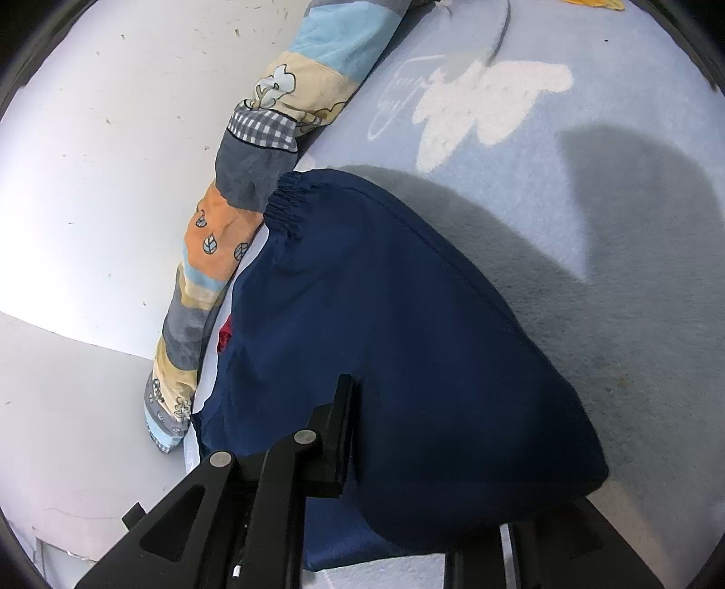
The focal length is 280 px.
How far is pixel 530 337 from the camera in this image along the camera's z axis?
0.293 ft

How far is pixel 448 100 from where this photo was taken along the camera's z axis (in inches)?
6.13

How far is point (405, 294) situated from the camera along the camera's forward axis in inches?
4.91

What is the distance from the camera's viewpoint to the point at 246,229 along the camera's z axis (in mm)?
441

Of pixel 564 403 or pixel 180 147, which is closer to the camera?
pixel 564 403

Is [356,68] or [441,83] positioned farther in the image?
[356,68]

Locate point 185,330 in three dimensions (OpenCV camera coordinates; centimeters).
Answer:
(-41.3, 5.5, 53.3)

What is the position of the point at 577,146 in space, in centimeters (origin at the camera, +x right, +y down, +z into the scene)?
(9.1, -7.0, 8.2)

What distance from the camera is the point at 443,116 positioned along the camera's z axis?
15.6 centimetres

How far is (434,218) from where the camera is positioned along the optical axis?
0.142m

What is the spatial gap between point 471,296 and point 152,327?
54.71 inches

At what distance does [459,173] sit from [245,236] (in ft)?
1.361

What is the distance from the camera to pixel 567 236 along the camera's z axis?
85mm

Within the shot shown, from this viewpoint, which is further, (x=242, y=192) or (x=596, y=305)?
(x=242, y=192)

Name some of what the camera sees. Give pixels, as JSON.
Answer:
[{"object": "navy garment", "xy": [408, 340]}, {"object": "white wall", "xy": [91, 159]}]

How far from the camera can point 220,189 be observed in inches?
16.11

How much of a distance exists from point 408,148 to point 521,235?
11.9 cm

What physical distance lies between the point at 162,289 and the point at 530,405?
1265mm
